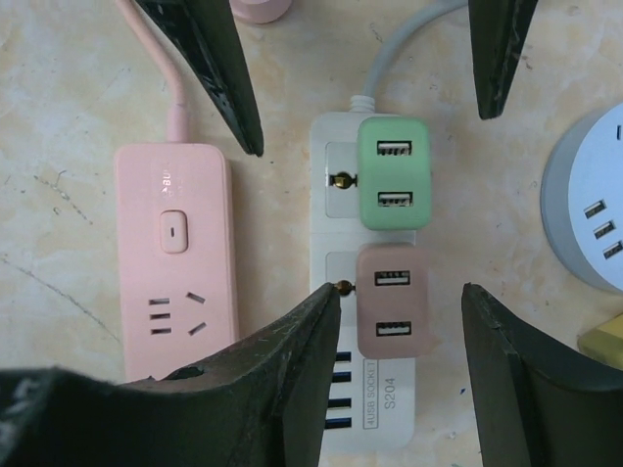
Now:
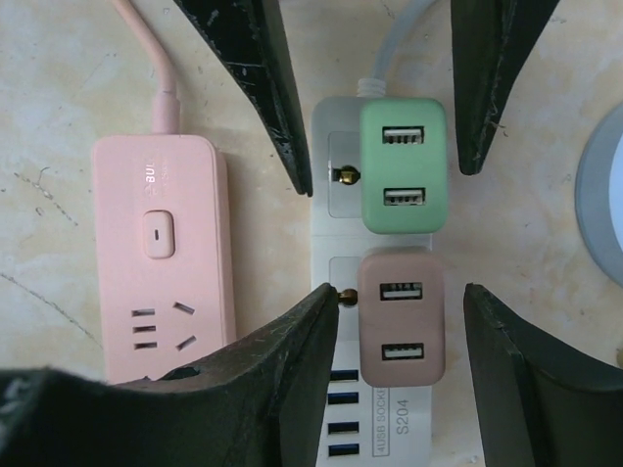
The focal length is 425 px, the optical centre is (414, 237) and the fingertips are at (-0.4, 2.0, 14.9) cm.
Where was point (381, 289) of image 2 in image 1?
[375, 277]
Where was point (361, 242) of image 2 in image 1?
[355, 238]
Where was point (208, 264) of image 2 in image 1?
[218, 258]
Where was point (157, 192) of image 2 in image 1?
[172, 194]
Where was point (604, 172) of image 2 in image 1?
[565, 180]
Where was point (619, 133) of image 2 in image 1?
[577, 146]
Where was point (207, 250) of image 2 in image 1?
[217, 245]
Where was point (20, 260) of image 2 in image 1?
[37, 256]
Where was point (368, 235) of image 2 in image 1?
[361, 232]
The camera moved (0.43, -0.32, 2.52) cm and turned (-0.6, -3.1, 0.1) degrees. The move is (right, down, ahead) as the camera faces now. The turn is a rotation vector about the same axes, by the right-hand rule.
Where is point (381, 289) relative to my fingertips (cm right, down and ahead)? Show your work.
Same point in image 1: (375, 277)
Lens distortion: small
Without the rotation = (375, 277) rotated by (0.6, 3.1, -0.1) degrees = (398, 272)
Shift in x = 398 - 381 = 17 px
Pixels from centre = 398 - 414 = -16 px
Depth = (focal length * move right - pixels from centre * move ahead) / shift = (425 * 0.43 - (-16) * 2.52) / 17 = (182.75 - (-40.32)) / 17 = 223.07 / 17 = 13.1 cm
Right of the camera = (x - centre x) * depth / focal length = (381 - 414) * 13.1 / 425 = -1.0 cm
Down from the camera = (y - centre y) * depth / focal length = (289 - 237) * 13.1 / 425 = 1.6 cm
Offset = (right, down, depth) - fingertips = (-1.0, 1.6, 13.1) - (-0.4, 2.0, 14.9) = (-0.6, -0.4, -1.8) cm
Between the fingers? maybe
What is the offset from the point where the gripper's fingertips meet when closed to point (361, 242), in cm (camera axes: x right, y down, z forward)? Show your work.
Same point in image 1: (355, 238)
Lens distortion: small
Without the rotation = (355, 238) rotated by (0.6, 3.1, -0.1) degrees = (378, 234)
Shift in x = 378 - 361 = 17 px
Pixels from centre = 378 - 414 = -36 px
Depth = (focal length * move right - pixels from centre * move ahead) / shift = (425 * 0.43 - (-36) * 2.52) / 17 = (182.75 - (-90.72)) / 17 = 273.47 / 17 = 16.1 cm
Right of the camera = (x - centre x) * depth / focal length = (361 - 414) * 16.1 / 425 = -2.0 cm
Down from the camera = (y - centre y) * depth / focal length = (242 - 237) * 16.1 / 425 = 0.2 cm
Offset = (right, down, depth) - fingertips = (-2.0, 0.2, 16.1) - (-0.4, 2.0, 14.9) = (-1.6, -1.8, 1.2) cm
Between the fingers? no
